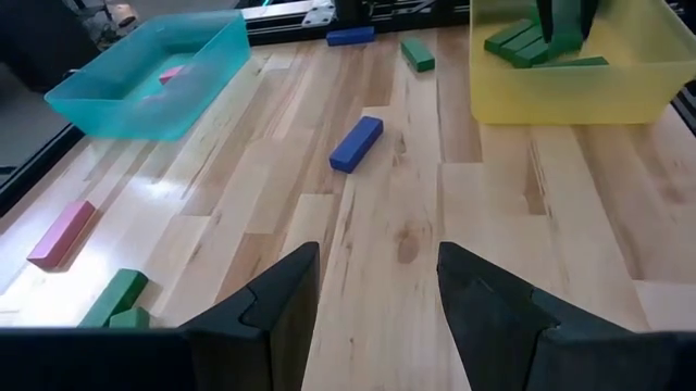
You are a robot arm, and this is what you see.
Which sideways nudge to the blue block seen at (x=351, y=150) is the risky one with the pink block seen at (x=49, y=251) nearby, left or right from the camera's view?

left

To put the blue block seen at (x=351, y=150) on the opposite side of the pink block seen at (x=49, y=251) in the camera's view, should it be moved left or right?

left

